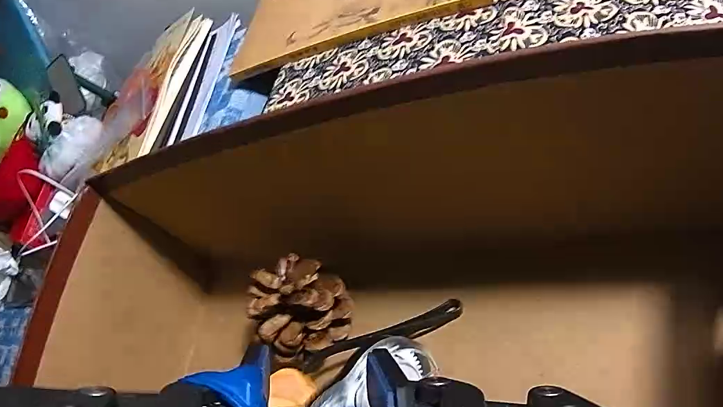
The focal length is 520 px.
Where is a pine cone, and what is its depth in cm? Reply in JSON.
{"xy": [300, 309], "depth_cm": 23.6}
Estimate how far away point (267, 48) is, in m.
0.434
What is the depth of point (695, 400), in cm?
14.6
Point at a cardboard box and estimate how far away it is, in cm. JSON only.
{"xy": [604, 196], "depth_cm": 17.3}
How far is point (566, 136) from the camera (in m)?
0.153
